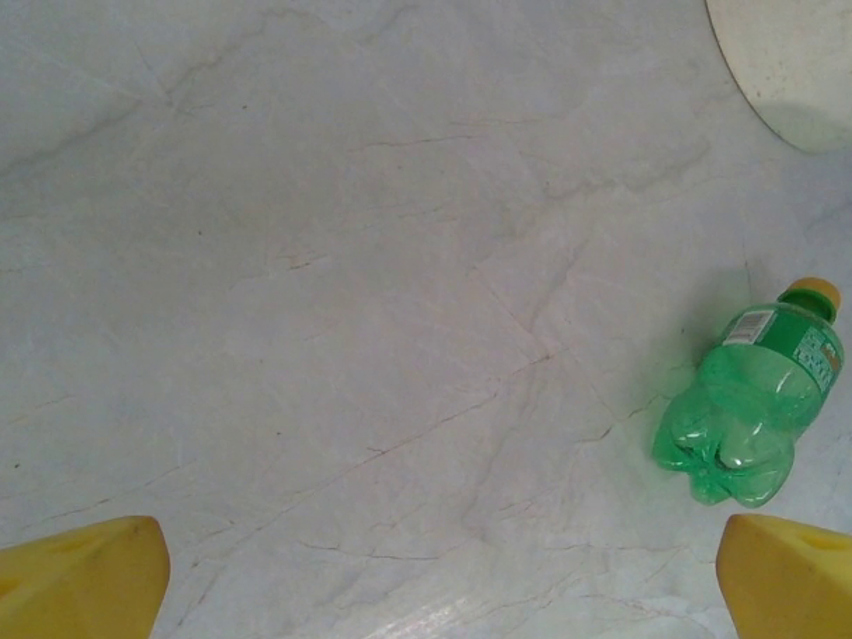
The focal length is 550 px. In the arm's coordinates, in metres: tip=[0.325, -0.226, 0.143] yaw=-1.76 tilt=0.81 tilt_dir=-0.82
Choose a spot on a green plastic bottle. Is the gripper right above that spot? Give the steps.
Green plastic bottle: pixel (761, 386)
Where the gripper would land: (261, 486)
Offset right in the picture ~ 0.226 m
Offset up in the picture ~ 0.040 m
Picture right, in the arm's axes = (cos(yaw), sin(yaw)) = (cos(-1.76), sin(-1.76)) = (-0.188, -0.982)
Picture up, in the arm's axes = (-sin(yaw), cos(yaw)) = (0.982, -0.188)
Move = offset right * picture right + offset up * picture up = 0.226 * (-0.188, -0.982) + 0.040 * (0.982, -0.188) = (-0.003, -0.229) m
Goal = tip + move = (0.325, -0.226) + (-0.003, -0.229) = (0.322, -0.455) m
Length of the move = sqrt((-0.003)**2 + (-0.229)**2) = 0.229 m
Lined up (within 0.02 m)? 0.229 >= 0.02, so no
